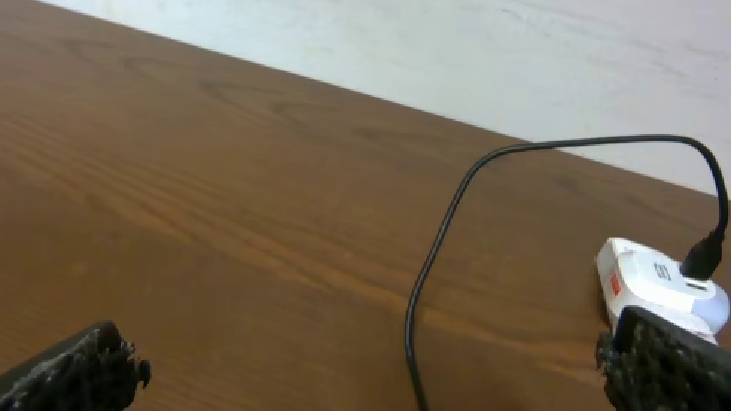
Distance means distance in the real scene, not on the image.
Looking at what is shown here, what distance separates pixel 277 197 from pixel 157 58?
1.054ft

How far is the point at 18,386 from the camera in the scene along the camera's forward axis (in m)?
0.068

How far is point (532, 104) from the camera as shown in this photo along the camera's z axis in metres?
0.582

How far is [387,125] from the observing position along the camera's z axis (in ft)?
1.822

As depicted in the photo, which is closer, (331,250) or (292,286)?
(292,286)

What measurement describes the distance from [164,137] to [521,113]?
1.345 ft

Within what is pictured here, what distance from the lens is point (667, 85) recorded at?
533 millimetres

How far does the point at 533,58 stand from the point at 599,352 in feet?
1.170

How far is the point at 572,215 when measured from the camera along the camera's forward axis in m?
0.463

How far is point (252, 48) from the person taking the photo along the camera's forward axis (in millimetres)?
628

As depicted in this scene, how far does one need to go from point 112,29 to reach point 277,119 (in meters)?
0.327

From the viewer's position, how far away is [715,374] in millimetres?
70

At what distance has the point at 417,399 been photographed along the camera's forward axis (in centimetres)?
27.8

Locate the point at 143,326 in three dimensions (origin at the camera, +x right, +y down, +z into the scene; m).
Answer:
(-0.131, 0.071, 0.285)

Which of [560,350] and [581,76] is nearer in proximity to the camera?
[560,350]

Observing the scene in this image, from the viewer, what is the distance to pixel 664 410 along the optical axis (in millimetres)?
80

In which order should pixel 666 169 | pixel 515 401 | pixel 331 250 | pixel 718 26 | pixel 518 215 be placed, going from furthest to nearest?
pixel 666 169 > pixel 718 26 > pixel 518 215 > pixel 331 250 > pixel 515 401

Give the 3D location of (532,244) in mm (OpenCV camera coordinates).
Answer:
(142, 33, 415)

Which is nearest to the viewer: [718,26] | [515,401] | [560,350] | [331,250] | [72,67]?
[515,401]

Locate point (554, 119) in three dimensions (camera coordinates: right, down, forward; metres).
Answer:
(0.230, -0.105, 0.586)

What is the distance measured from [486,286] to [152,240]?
0.804ft
